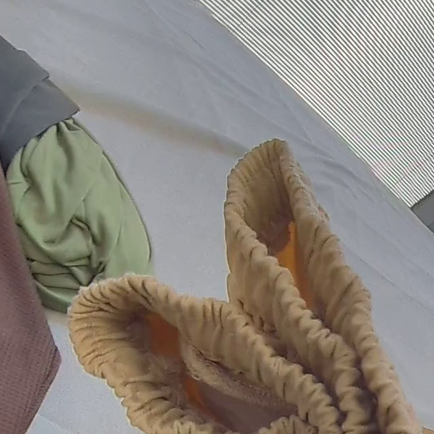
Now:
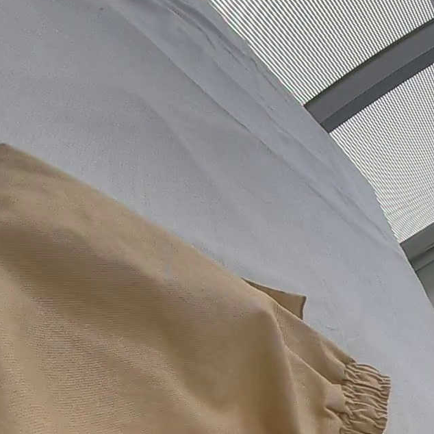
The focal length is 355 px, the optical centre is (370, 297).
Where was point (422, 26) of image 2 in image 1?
out of view
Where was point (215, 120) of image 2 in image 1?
[379, 289]
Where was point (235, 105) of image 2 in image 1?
[383, 260]
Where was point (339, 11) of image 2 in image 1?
out of view
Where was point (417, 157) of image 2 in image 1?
out of view
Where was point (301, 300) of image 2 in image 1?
out of view
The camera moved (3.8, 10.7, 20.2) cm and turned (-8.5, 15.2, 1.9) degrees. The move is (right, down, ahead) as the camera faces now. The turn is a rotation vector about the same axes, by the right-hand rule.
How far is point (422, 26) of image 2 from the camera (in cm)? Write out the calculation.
Same point in image 1: out of view, so can't triangulate
Depth by eye ≈ 115.7 cm
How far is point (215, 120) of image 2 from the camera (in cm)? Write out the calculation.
Same point in image 1: (379, 289)
Lens distortion: too large to triangulate
Depth by eye ≈ 36.6 cm
